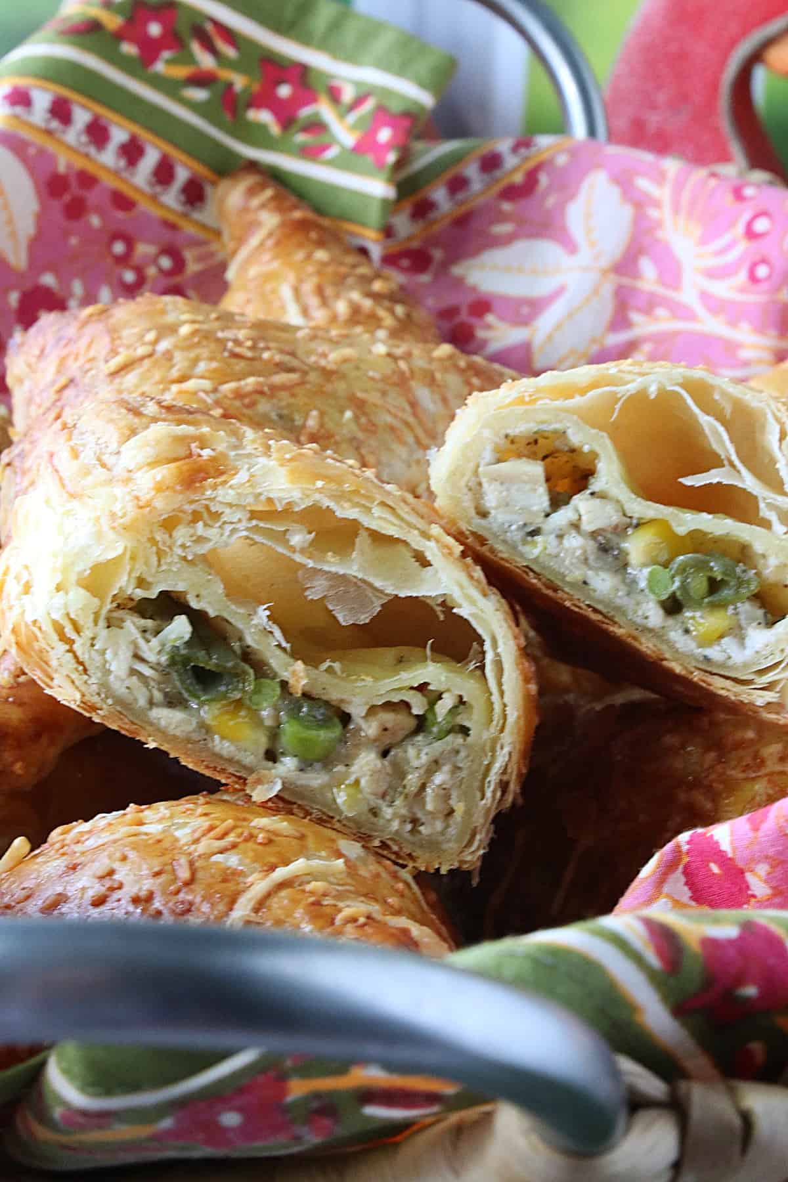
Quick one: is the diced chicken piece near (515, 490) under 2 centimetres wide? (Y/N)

Y

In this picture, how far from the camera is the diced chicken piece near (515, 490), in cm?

The depth is 26.9 centimetres.

